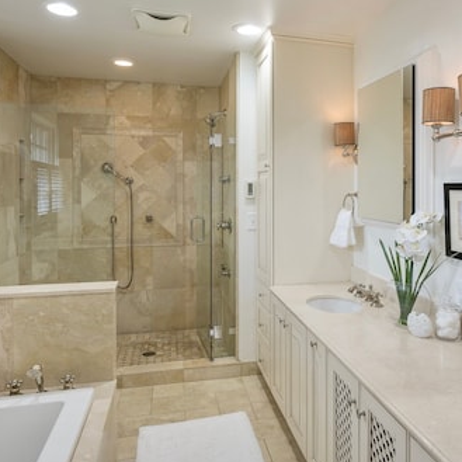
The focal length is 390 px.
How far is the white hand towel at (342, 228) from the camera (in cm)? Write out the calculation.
Opposite edges: (343, 207), (343, 248)
Actual size ~ 27.3 cm
Apparent size = 248 - 207 = 41 px
Distance from the camera = focal length * actual size / apparent size = 390 * 27.3 / 41 = 259.7 cm
